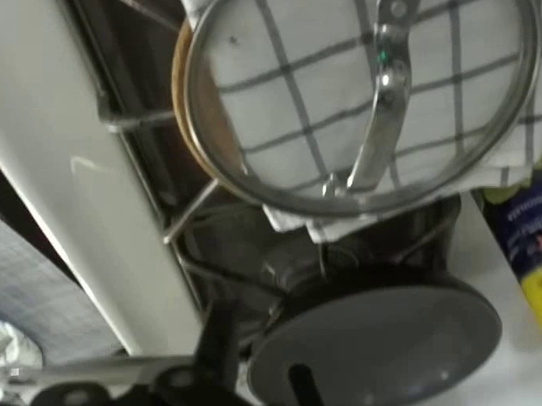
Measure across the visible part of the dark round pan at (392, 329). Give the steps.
Actual span ≈ 19.2 cm
Opposite edges: (250, 360), (499, 319)
Apparent span = √((499 - 250)² + (360 - 319)²) = 252 px
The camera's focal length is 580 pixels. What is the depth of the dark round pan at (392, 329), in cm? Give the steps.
Depth = focal length × actual span / apparent span = 580 × 19.2 / 252 = 44.2 cm
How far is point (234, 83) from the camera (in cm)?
26.7
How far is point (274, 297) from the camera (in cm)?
46.3
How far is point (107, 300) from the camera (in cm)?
47.6
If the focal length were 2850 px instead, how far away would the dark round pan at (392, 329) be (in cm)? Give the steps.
Depth = focal length × actual span / apparent span = 2850 × 19.2 / 252 = 217.1 cm
